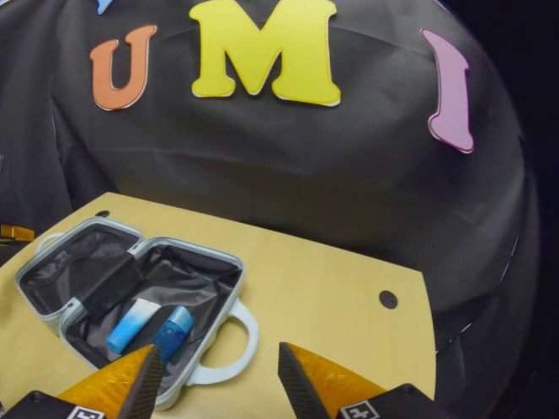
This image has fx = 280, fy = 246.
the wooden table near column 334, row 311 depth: 48.5 centimeters.
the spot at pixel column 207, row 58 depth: 56.5 centimeters.
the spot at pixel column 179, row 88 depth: 61.1 centimeters.
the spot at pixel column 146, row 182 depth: 72.5 centimeters.
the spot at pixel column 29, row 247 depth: 49.8 centimeters.
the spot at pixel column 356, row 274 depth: 59.1 centimeters.
